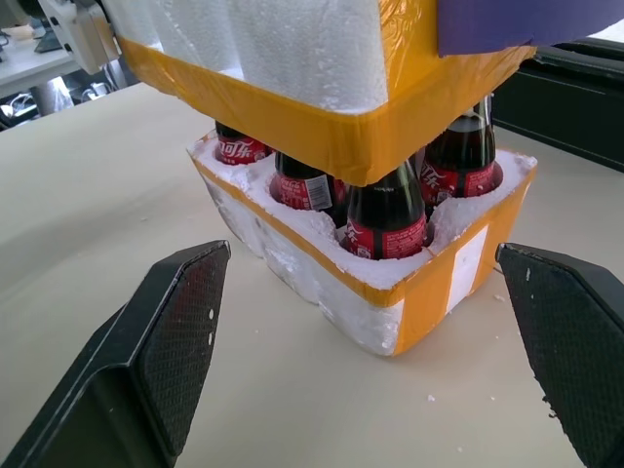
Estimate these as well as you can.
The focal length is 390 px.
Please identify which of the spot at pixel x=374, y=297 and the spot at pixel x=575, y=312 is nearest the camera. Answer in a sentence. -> In the depth comparison of the spot at pixel x=374, y=297 and the spot at pixel x=575, y=312, the closer one is the spot at pixel x=575, y=312.
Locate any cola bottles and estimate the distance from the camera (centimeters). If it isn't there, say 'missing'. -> x=385, y=221, 23.2 cm
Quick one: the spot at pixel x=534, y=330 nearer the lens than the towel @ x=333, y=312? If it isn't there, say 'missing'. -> missing
